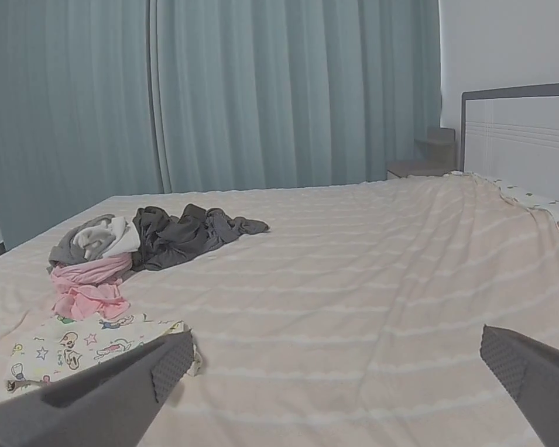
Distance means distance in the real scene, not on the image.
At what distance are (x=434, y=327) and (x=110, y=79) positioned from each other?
205.9 cm

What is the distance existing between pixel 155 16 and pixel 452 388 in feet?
6.838

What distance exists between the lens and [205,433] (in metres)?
0.350

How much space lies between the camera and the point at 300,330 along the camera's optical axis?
52.4 cm

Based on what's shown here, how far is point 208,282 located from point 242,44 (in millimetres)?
1407

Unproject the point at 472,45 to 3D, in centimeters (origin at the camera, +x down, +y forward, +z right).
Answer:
(-87.3, 113.8, 94.0)

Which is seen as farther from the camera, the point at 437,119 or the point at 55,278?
the point at 437,119

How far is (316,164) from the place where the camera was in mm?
1758

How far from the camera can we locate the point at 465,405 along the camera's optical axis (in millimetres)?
317

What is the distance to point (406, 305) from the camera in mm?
535

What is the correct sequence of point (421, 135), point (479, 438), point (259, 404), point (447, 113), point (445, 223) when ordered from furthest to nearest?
1. point (421, 135)
2. point (447, 113)
3. point (445, 223)
4. point (259, 404)
5. point (479, 438)

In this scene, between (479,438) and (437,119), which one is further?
(437,119)

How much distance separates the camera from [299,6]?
1446 millimetres

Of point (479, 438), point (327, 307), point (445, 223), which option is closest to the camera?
point (479, 438)

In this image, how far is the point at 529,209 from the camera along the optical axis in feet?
1.994

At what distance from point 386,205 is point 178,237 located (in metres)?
0.738

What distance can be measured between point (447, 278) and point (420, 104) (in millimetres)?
1466

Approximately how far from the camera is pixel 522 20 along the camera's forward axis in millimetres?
746

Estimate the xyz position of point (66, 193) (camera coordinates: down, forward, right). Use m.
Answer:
(-0.170, 1.915, -1.494)

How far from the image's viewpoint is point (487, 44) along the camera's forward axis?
1.014 m

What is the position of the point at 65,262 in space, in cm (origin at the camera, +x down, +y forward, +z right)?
(10.4, 66.0, -51.3)

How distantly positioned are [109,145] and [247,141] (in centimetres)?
90.5

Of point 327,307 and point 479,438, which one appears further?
point 327,307
